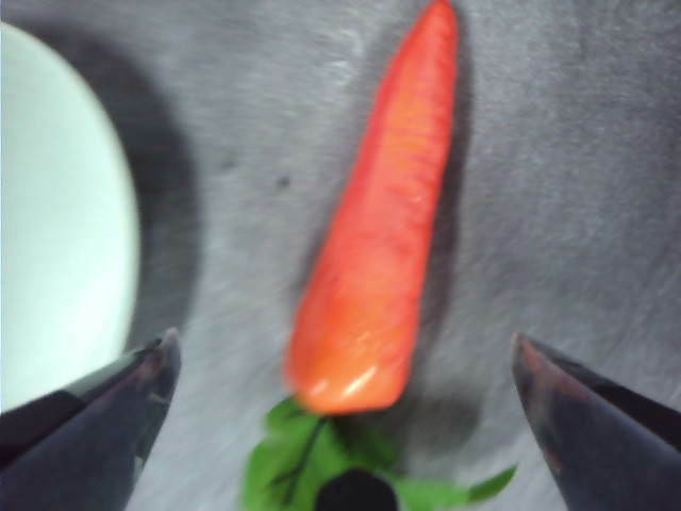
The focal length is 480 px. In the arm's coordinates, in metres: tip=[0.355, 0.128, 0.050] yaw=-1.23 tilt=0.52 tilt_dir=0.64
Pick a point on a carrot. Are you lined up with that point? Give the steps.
Carrot: at (379, 246)
Spot straight below the gripper: (351, 345)
Offset right in the picture ≈ 0.008 m
Offset up in the picture ≈ 0.029 m
Picture right, in the arm's axes = (cos(yaw), sin(yaw)) = (cos(-1.23), sin(-1.23)) = (0.334, -0.942)
Picture up, in the arm's axes = (-sin(yaw), cos(yaw)) = (0.942, 0.334)
Move = offset right × picture right + offset up × picture up = 0.008 × (0.334, -0.942) + 0.029 × (0.942, 0.334) = (0.030, 0.002) m
Goal = tip + move = (0.355, 0.128) + (0.030, 0.002) = (0.385, 0.130) m
Length of the move = √(0.030² + 0.002²) = 0.030 m
Lined up (within 0.02 m)? 0.030 ≥ 0.02, so no
